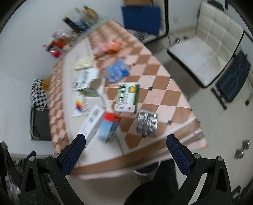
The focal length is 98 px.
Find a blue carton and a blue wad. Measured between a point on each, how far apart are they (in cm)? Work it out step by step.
Blue carton: pixel (109, 129), depth ≈ 26.8 cm
Blue wad: pixel (117, 72), depth ≈ 32.5 cm
Offset in the image plane ≈ 18.3 cm
Depth offset = 32.5 - 26.8 = 5.7 cm
Straight-line distance = √(offset in the image plane² + depth offset²) = √(18.3² + 5.7²) = 19.2 cm
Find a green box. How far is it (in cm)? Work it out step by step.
Pixel: (127, 98)
Opposite edges: (117, 95), (138, 98)
Size in pixels = √((138 - 117)² + (98 - 95)²) = 21 px
True size ≈ 6.8 cm
Distance from the camera = focal length · true size / size in pixels = 98 · 6.8 / 21 = 31.7 cm
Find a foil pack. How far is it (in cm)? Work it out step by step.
Pixel: (146, 123)
Opposite edges: (145, 137), (148, 110)
Size in pixels = √((148 - 145)² + (137 - 110)²) = 27 px
True size ≈ 7.7 cm
Distance from the camera = focal length · true size / size in pixels = 98 · 7.7 / 27 = 27.9 cm
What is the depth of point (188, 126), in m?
0.226
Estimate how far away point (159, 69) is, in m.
0.295
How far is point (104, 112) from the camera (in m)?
0.332
